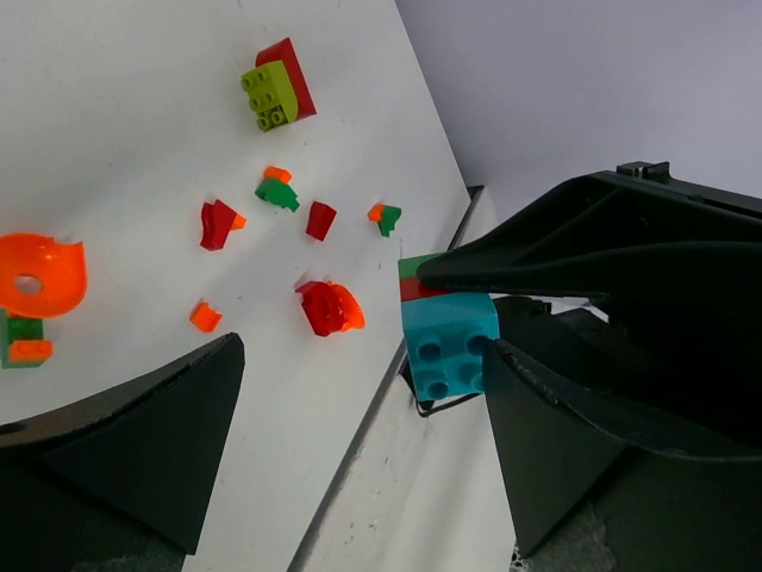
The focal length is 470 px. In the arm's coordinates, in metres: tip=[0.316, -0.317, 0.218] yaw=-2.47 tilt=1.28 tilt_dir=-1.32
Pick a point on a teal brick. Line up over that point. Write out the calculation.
Teal brick: at (445, 344)
Spot straight below the gripper: (82, 354)
Gap right in the picture: about 0.021 m
Gap up in the picture: about 0.000 m
Picture right, in the arm's axes = (cos(yaw), sin(yaw)) = (cos(-2.47), sin(-2.47)) = (-0.783, -0.622)
Picture up, in the arm's axes = (-sin(yaw), cos(yaw)) = (0.622, -0.783)
Move = gap right * picture right + gap up * picture up = 0.021 * (-0.783, -0.622) + 0.000 * (0.622, -0.783) = (-0.016, -0.013) m
Goal = tip + move = (0.316, -0.317) + (-0.016, -0.013) = (0.300, -0.330) m
Distance to move = sqrt((-0.016)^2 + (-0.013)^2) = 0.021 m
Lined up already (within 0.02 m)? 0.021 >= 0.02, so no
